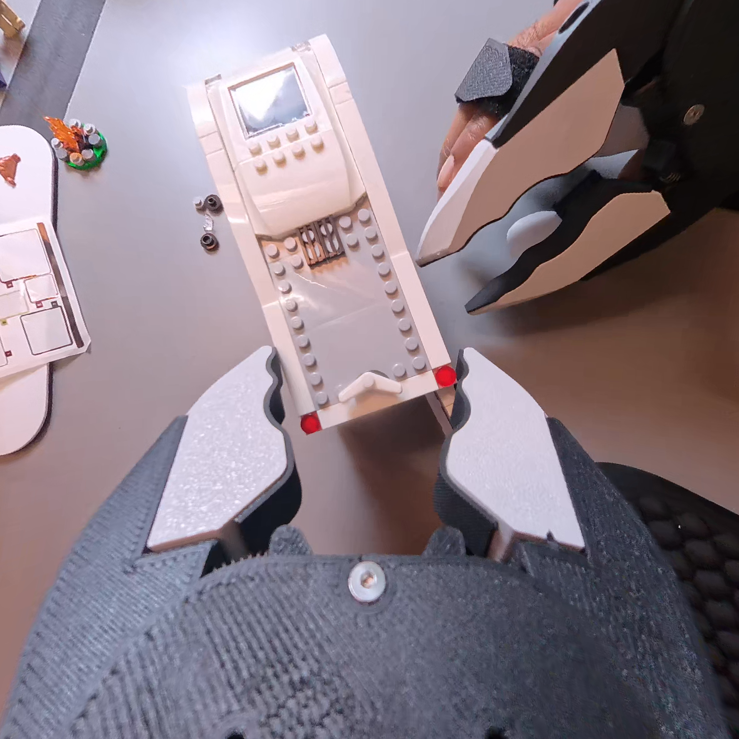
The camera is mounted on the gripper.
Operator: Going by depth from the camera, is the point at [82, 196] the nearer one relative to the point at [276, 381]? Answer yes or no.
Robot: No.
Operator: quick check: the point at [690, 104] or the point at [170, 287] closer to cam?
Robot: point at [690, 104]
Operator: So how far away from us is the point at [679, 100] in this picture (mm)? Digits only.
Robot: 106
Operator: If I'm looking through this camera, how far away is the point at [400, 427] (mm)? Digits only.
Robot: 198
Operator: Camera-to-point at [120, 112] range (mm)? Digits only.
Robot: 222
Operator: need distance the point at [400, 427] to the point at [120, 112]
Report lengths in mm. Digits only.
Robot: 298
